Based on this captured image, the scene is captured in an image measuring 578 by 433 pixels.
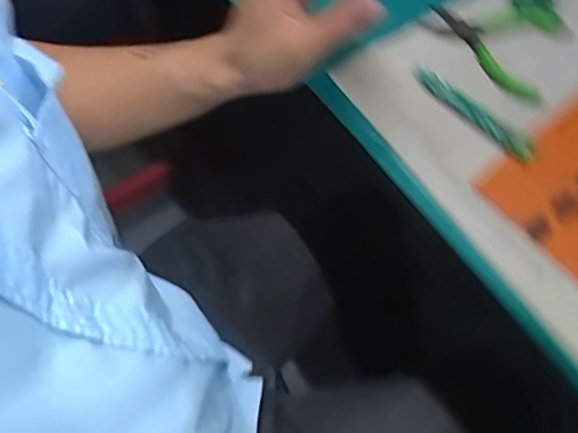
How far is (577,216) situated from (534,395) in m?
0.283

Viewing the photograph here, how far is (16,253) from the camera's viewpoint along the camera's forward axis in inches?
10.56

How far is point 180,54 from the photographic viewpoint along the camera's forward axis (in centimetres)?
41.6

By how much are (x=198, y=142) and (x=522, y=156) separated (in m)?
0.405

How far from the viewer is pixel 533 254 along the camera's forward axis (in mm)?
349

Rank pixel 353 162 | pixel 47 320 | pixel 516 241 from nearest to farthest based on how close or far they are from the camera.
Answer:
1. pixel 47 320
2. pixel 516 241
3. pixel 353 162

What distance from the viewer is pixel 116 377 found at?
0.996 ft

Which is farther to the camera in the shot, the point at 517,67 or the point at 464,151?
the point at 517,67

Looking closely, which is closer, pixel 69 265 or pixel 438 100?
pixel 69 265

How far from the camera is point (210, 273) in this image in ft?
1.896

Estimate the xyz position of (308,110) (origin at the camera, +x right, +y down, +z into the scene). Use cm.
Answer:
(2.3, -11.9, 63.2)

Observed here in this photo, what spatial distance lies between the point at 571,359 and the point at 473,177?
0.455 feet

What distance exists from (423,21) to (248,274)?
304 millimetres

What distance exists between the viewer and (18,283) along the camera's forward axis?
0.264m

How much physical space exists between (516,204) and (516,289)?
0.061 m

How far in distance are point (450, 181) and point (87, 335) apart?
0.243m

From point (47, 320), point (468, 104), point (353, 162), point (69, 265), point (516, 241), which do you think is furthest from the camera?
point (353, 162)

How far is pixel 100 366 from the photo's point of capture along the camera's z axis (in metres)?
0.298

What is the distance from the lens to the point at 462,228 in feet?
1.200

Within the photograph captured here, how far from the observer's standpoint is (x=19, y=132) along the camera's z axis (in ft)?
1.019

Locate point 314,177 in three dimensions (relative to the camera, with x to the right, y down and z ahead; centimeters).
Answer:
(3.2, -4.5, 65.0)

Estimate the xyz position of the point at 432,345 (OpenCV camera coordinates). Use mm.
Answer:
(166, 149, 624)

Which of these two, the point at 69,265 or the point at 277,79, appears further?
the point at 277,79
